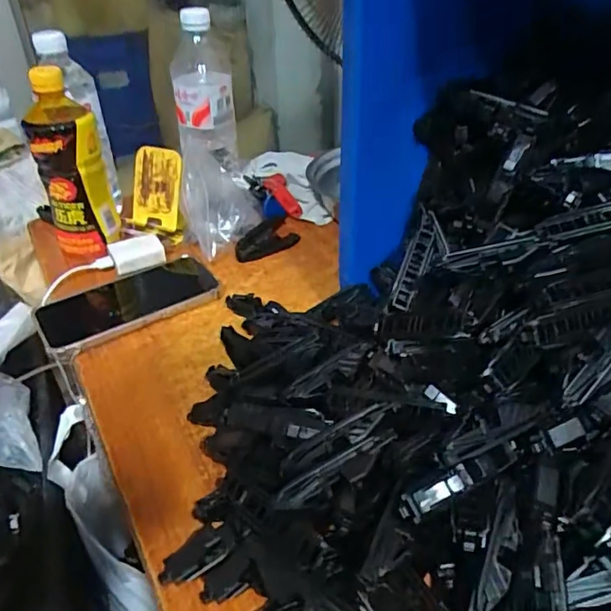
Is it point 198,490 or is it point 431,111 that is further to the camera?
point 431,111

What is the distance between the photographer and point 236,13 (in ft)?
5.89

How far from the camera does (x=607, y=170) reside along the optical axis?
397 millimetres

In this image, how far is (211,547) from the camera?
0.32 metres

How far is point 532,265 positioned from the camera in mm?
355

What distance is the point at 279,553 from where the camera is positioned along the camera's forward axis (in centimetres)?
30.0

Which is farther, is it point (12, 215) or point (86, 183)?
point (12, 215)

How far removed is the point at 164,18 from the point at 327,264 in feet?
4.91

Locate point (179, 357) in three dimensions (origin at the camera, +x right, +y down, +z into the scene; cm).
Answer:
(-10.9, 4.4, 46.7)

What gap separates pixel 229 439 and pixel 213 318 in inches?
6.85

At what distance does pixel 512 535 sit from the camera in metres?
0.28

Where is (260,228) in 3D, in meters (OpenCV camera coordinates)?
(-0.052, -0.089, 0.631)

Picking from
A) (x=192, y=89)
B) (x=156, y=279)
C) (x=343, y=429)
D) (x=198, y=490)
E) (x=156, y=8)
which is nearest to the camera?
(x=343, y=429)

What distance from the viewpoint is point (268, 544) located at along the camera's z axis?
30.6 cm

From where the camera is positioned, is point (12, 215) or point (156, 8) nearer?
point (12, 215)

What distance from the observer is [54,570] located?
0.74 meters

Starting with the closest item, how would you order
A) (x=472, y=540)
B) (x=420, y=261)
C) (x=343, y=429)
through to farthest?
(x=472, y=540) → (x=343, y=429) → (x=420, y=261)

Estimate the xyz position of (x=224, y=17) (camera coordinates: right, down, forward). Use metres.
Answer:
(-0.280, -0.997, 1.875)

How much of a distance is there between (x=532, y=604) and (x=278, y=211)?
50.4 cm

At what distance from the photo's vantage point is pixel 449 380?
336 mm

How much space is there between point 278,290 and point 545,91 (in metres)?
0.30

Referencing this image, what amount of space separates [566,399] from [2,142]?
52.03 inches

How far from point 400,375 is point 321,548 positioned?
0.384 ft
